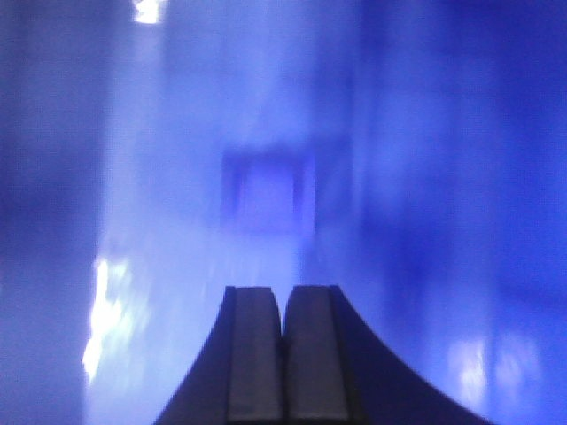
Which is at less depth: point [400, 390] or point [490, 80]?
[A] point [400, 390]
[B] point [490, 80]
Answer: A
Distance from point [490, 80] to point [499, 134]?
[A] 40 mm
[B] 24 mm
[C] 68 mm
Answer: A
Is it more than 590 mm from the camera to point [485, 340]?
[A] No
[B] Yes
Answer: A
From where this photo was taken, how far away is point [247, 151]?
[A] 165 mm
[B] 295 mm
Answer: B
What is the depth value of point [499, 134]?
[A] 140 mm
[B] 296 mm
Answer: B
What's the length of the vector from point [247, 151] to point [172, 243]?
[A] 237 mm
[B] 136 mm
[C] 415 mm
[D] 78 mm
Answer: D
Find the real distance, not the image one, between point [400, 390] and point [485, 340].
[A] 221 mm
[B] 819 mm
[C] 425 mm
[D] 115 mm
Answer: A
